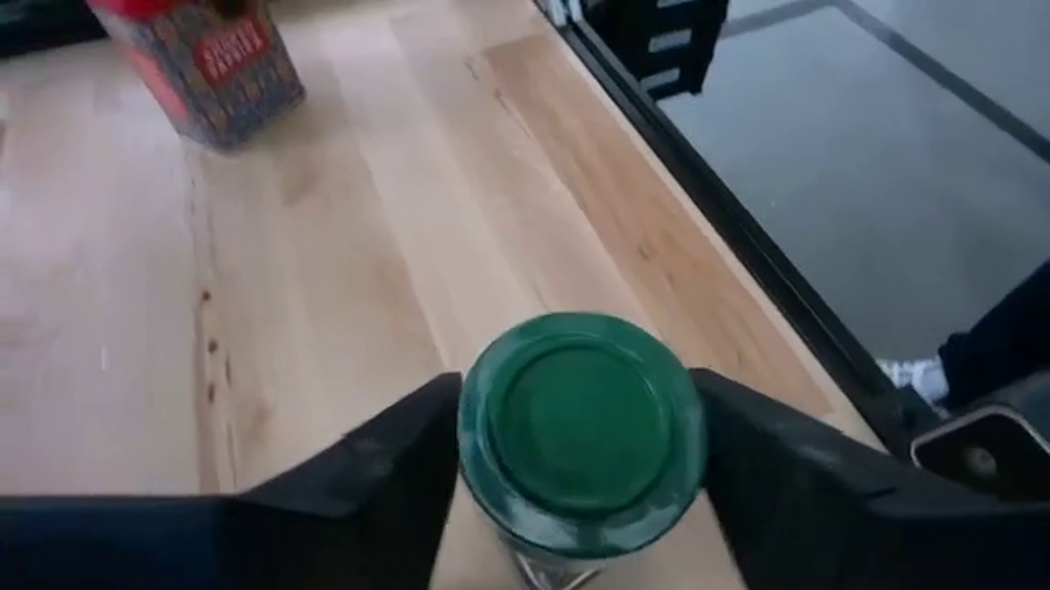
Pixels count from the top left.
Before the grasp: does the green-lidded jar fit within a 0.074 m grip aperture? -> yep
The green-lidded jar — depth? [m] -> 0.089 m
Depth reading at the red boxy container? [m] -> 0.253 m
